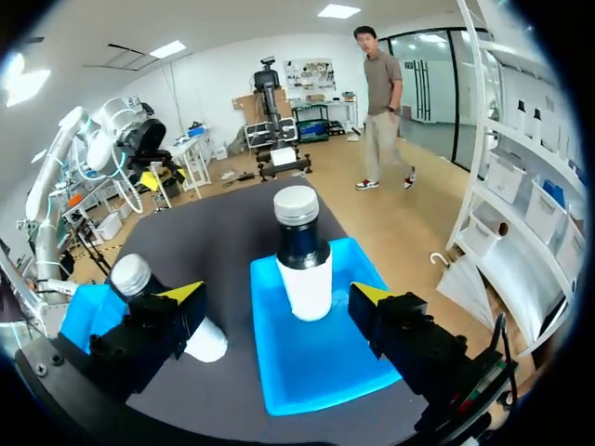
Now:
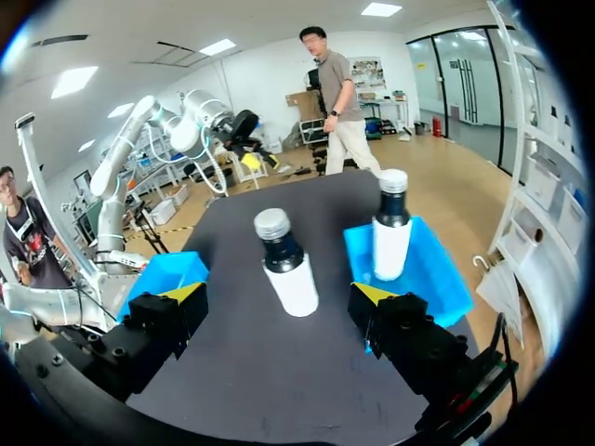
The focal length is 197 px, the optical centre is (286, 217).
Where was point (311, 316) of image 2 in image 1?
[221, 361]
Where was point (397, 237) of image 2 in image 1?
[312, 277]
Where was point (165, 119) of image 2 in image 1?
[90, 132]
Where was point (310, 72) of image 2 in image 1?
[255, 74]
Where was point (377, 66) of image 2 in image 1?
[328, 68]
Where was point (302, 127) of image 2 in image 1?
[247, 131]
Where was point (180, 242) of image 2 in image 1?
hidden
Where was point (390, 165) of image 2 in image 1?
[337, 167]
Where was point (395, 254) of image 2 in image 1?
[313, 296]
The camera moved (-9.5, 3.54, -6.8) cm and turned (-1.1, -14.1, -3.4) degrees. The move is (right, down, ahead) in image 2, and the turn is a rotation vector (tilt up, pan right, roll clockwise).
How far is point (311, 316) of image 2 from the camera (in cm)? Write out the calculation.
In image 1: (221, 361)
Lens distortion: too large to triangulate
Depth: about 31.3 cm
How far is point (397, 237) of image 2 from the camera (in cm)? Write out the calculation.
In image 1: (312, 277)
Lens distortion: too large to triangulate
Depth: about 25.9 cm
